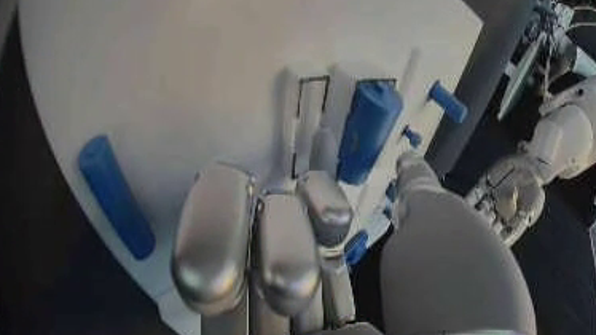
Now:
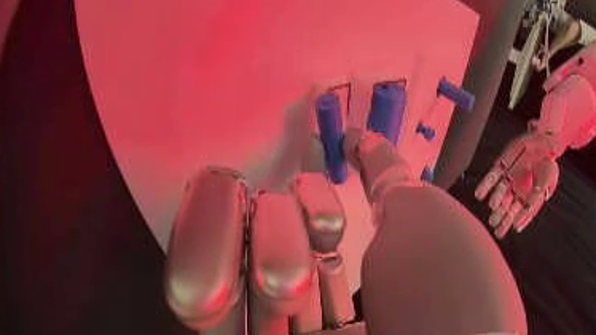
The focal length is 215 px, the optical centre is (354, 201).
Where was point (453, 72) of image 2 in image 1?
[448, 78]
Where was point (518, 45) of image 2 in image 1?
[515, 60]
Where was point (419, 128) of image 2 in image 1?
[405, 131]
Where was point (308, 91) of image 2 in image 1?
[278, 79]
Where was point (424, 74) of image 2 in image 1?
[416, 76]
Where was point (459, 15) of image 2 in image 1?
[463, 19]
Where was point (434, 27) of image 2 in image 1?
[434, 27]
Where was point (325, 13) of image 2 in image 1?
out of view
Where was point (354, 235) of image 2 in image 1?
hidden
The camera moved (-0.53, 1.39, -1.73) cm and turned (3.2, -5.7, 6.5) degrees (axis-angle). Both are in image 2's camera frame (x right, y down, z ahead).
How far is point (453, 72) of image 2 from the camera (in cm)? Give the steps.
Match in image 1: (448, 78)
Lens distortion: too large to triangulate
Depth by eye ~ 25.4 cm
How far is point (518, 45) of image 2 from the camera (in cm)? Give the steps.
Match in image 1: (515, 60)
Lens distortion: too large to triangulate
Depth by eye ~ 109.0 cm
